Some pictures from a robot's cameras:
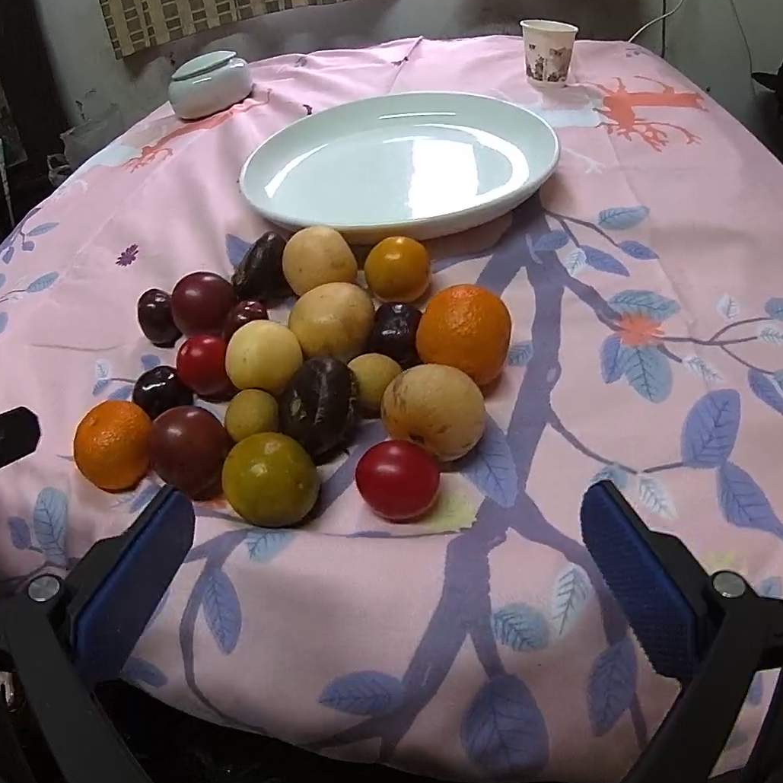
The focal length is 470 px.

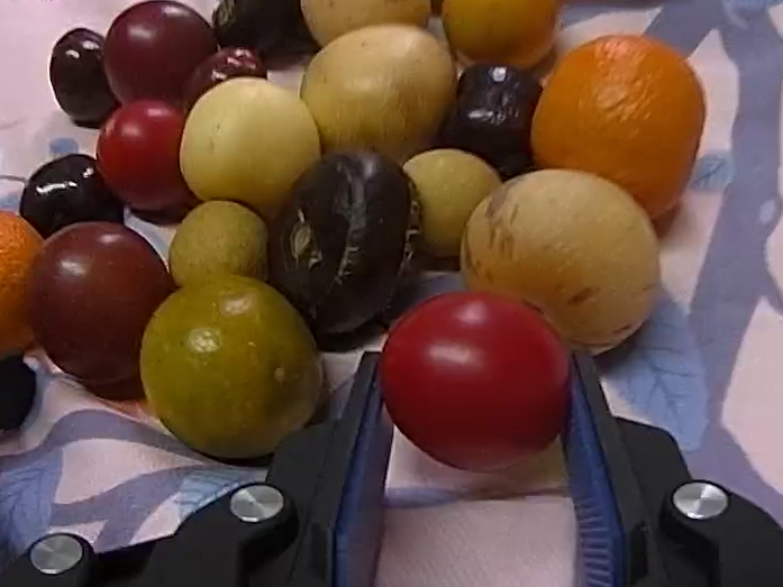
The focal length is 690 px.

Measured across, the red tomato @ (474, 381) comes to 1.2 inches.
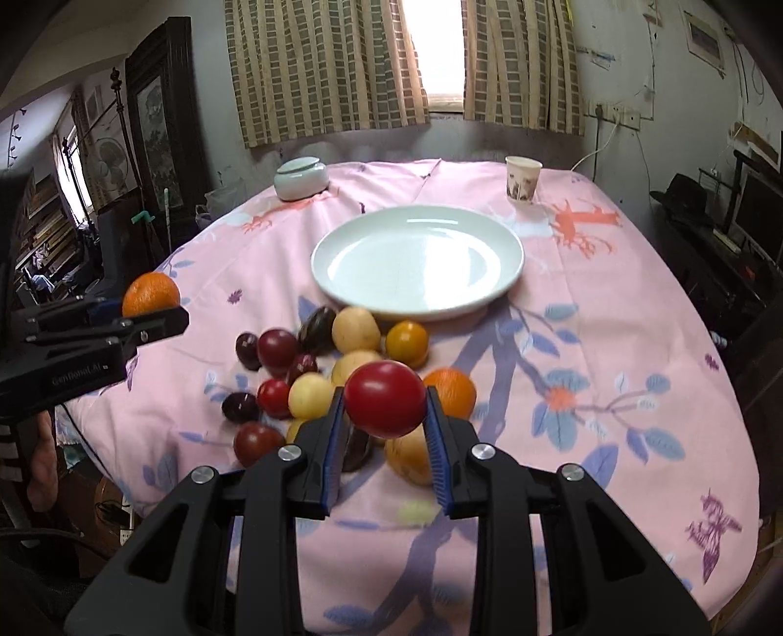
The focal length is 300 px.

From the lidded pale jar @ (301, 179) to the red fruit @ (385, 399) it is 26.0 inches.
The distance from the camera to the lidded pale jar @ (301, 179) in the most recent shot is 24.6 inches.
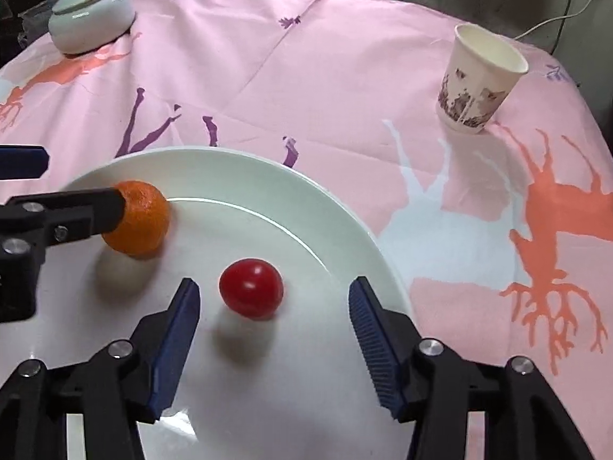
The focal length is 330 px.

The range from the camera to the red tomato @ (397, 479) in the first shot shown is 6.5 inches.
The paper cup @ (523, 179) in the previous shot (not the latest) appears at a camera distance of 18.4 inches.
